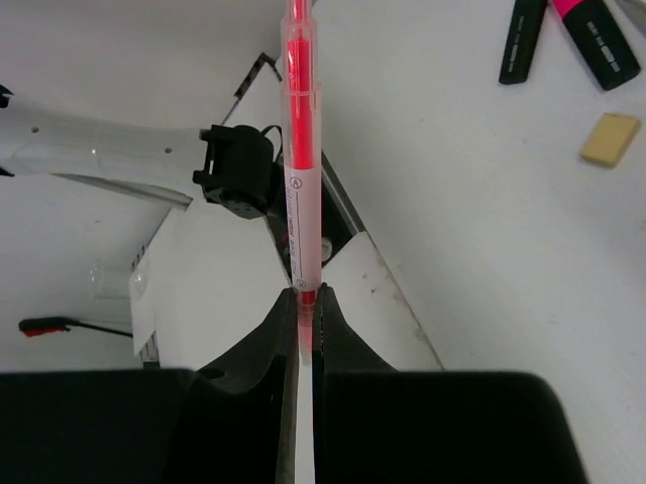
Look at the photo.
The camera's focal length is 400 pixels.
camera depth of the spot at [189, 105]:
70 cm
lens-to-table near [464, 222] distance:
35 cm
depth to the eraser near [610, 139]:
27 cm
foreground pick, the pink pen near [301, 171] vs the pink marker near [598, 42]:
the pink pen
